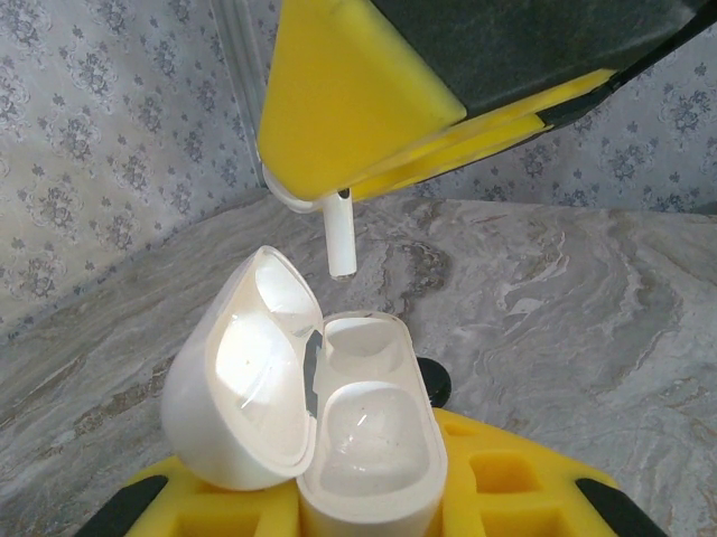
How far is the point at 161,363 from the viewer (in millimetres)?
405

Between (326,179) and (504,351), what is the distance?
1.097 ft

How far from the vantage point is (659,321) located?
371 millimetres

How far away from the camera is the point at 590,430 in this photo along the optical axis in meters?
0.292

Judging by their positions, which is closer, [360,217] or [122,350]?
[122,350]

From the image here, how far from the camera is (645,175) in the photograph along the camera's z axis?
0.568 metres

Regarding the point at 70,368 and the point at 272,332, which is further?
the point at 70,368

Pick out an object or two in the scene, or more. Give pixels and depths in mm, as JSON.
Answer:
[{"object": "charging case", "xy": [370, 448], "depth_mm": 61}]

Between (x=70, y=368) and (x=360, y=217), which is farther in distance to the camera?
(x=360, y=217)

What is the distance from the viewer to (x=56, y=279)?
1.740 feet

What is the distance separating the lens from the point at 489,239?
0.524 metres

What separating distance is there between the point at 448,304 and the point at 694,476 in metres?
0.220

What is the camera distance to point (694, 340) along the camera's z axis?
0.348 m

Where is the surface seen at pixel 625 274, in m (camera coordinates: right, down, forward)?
(0.268, 0.006, 0.433)

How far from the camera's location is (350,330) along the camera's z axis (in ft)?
0.283

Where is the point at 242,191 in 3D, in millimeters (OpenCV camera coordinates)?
(-209, -142, 809)

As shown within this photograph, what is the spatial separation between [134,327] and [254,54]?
511mm

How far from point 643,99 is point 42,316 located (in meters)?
0.768
